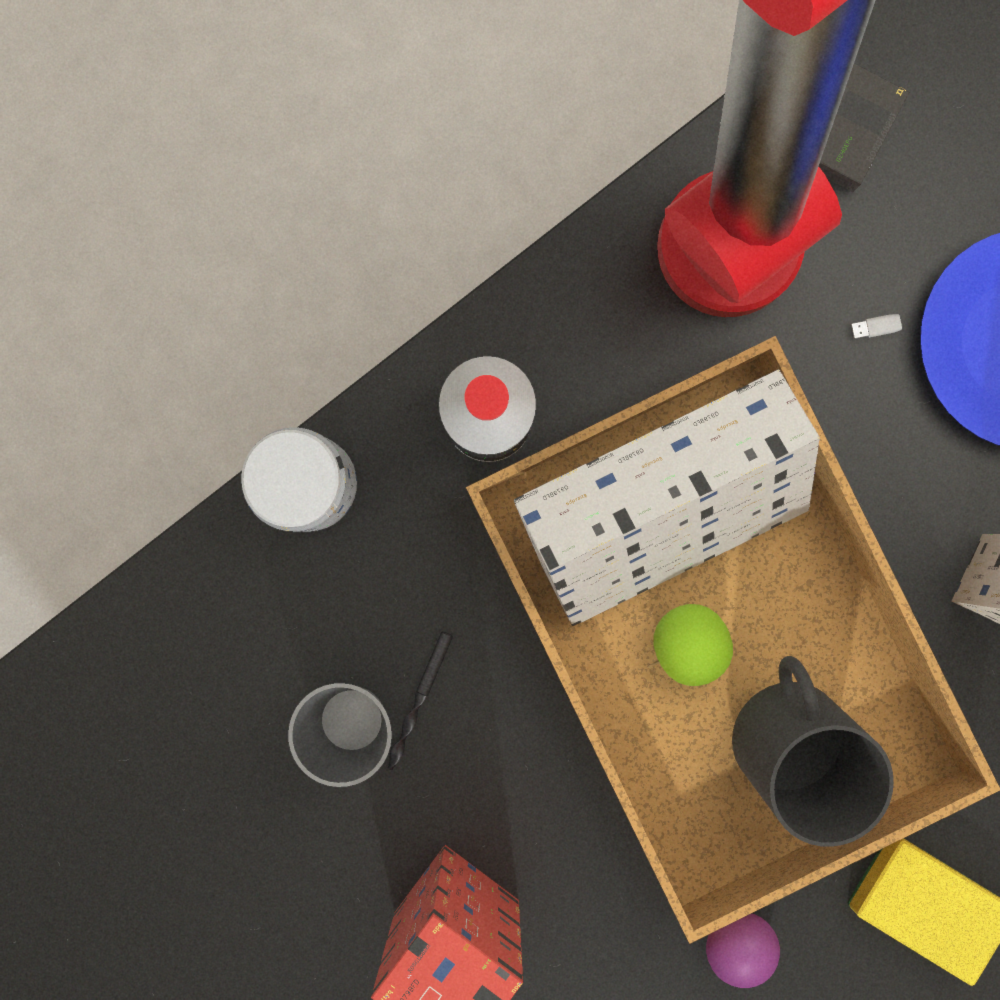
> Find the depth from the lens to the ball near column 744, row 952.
1.110 m.
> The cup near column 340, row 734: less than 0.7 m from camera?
No.
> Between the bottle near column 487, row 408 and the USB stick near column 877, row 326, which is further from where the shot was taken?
The USB stick.
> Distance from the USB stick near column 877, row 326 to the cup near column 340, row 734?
0.540 m.
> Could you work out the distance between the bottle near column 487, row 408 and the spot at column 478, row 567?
0.222 m.
